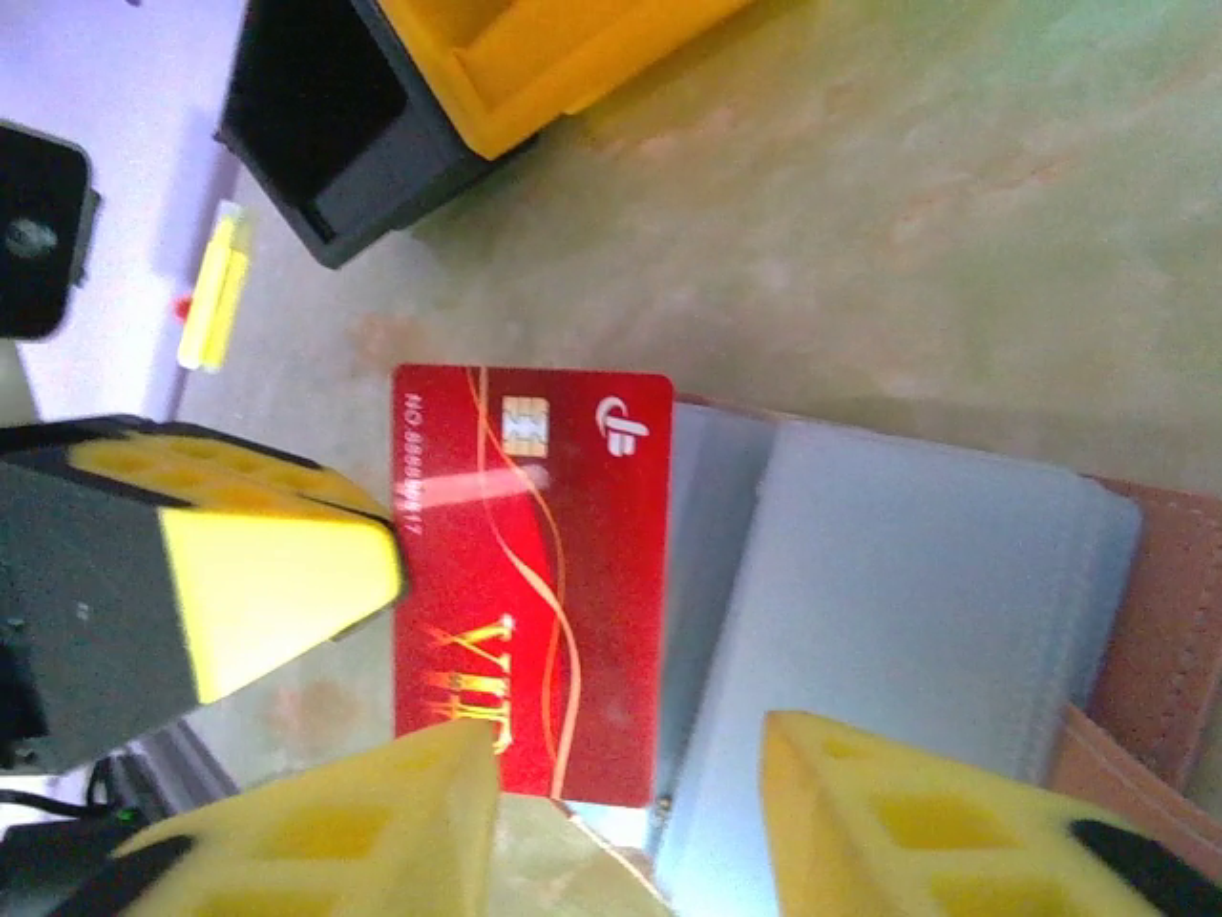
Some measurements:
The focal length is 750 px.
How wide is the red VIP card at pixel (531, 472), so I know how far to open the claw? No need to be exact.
49 millimetres
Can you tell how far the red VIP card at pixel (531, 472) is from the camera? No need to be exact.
139 millimetres
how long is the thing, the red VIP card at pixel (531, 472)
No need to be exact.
82 millimetres
